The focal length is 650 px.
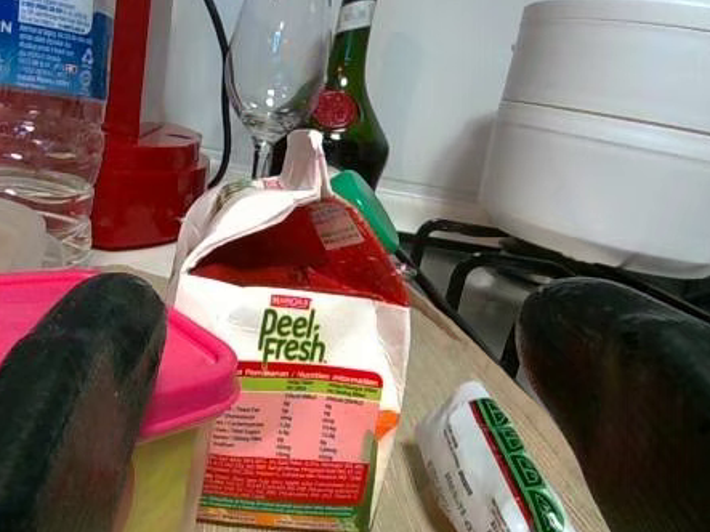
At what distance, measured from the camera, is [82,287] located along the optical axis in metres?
0.087

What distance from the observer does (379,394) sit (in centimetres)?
17.4

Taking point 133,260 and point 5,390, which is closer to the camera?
point 5,390

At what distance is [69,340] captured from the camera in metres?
0.070

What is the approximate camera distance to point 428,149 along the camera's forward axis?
64.1 centimetres

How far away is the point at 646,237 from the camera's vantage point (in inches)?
16.73

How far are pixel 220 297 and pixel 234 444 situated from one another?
0.128ft

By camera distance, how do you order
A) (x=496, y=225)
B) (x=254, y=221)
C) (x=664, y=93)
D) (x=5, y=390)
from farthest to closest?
1. (x=496, y=225)
2. (x=664, y=93)
3. (x=254, y=221)
4. (x=5, y=390)

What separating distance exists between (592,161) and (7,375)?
0.414 meters

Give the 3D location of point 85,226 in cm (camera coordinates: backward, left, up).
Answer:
(-28.4, 12.3, 1.8)

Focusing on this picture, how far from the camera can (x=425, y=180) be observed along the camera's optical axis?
0.645 metres

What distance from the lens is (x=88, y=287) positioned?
0.087m

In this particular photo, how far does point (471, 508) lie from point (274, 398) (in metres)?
0.061

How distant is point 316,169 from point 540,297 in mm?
77

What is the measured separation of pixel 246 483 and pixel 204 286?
5.4cm

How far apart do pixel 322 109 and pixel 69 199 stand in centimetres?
26.7

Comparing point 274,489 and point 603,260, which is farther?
point 603,260

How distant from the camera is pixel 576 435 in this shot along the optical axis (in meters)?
0.092

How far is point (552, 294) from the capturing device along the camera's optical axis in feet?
0.317

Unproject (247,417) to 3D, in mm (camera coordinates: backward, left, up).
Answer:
(-164, 28, -39)

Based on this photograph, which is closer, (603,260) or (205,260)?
(205,260)

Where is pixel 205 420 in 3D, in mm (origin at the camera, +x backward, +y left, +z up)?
(-119, 28, -29)

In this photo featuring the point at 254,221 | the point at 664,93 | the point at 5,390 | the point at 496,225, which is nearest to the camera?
the point at 5,390
